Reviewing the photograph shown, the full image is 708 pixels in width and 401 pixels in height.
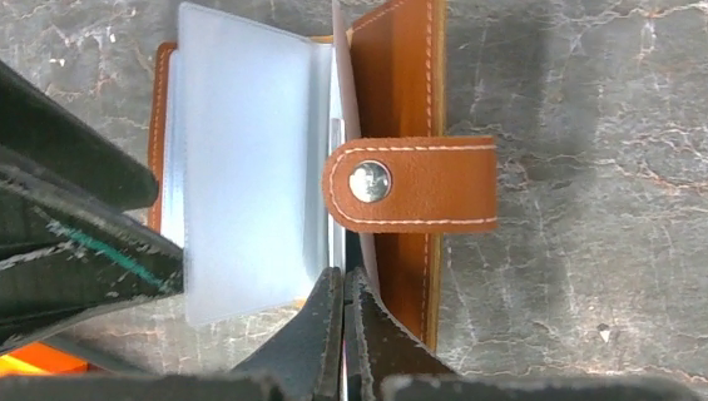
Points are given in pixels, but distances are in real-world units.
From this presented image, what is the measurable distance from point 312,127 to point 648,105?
112 mm

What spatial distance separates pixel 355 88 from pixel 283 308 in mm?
97

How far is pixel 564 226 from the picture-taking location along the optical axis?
181 millimetres

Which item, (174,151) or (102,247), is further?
(174,151)

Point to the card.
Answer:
(342, 90)

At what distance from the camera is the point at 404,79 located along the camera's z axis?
0.143 meters

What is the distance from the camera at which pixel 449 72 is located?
0.194 m

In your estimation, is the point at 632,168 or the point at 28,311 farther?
the point at 632,168

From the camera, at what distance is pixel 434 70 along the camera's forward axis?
13.4 cm

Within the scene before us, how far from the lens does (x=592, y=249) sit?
178 mm

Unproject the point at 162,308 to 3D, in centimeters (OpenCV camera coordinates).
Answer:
(-8.4, 4.8, 23.5)

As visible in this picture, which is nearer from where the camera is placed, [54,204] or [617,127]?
[54,204]

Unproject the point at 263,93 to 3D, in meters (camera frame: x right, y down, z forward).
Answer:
(-0.032, -0.038, 0.192)

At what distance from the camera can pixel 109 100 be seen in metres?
0.245

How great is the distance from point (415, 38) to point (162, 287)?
3.83 inches

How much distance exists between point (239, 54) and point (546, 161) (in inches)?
4.39

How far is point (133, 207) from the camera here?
0.199m

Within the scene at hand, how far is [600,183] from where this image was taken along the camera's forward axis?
0.177 m
